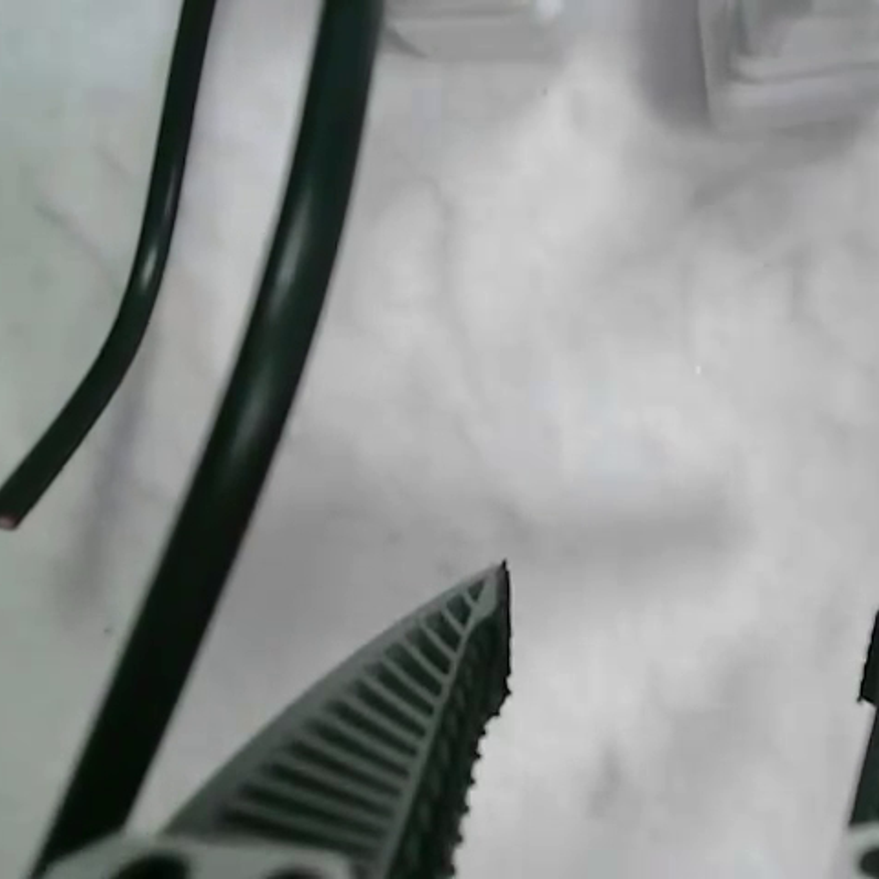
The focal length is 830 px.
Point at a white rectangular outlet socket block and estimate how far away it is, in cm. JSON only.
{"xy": [442, 41], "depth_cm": 12.6}
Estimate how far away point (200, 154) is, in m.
0.136
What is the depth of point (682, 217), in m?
0.131
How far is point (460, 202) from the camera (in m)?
0.134
